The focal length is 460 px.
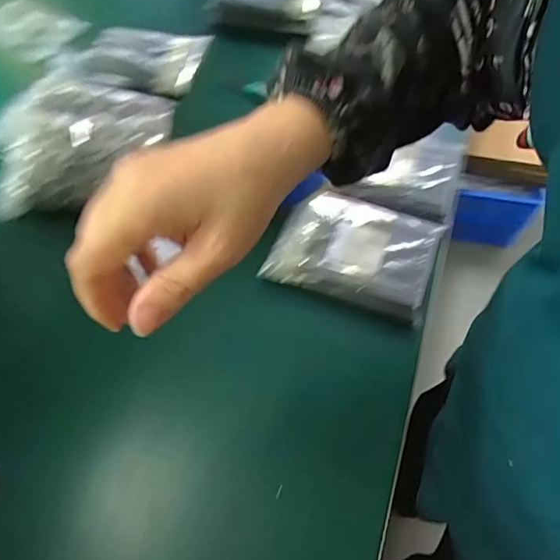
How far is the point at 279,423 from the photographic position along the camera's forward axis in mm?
537

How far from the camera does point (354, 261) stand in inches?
21.72

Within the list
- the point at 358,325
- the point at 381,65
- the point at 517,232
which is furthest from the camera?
the point at 517,232

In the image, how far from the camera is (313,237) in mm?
567

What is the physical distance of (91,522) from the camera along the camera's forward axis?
0.65 m

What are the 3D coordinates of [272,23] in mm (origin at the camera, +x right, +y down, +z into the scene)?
(-14, -491, 882)

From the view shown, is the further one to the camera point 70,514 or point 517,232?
point 517,232

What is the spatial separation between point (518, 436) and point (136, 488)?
1.939 ft

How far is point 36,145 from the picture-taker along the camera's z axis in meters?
0.61

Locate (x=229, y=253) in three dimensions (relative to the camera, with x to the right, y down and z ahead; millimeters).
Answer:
(-22, -12, 203)

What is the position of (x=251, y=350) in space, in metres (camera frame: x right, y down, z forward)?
(-0.033, 0.082, 0.540)

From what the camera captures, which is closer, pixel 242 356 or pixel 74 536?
pixel 242 356

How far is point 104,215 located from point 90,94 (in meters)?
0.61

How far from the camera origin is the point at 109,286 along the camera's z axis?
8.23 inches

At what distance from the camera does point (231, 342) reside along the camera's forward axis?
538 mm

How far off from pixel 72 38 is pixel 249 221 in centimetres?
86.5

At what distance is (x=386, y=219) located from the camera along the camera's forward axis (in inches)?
23.27

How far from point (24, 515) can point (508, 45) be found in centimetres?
74.5

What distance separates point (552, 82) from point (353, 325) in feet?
1.08

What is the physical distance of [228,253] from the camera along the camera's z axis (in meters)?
0.20

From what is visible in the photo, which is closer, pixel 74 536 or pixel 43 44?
pixel 74 536

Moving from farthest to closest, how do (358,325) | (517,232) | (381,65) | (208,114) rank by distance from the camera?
(517,232) > (208,114) > (358,325) > (381,65)
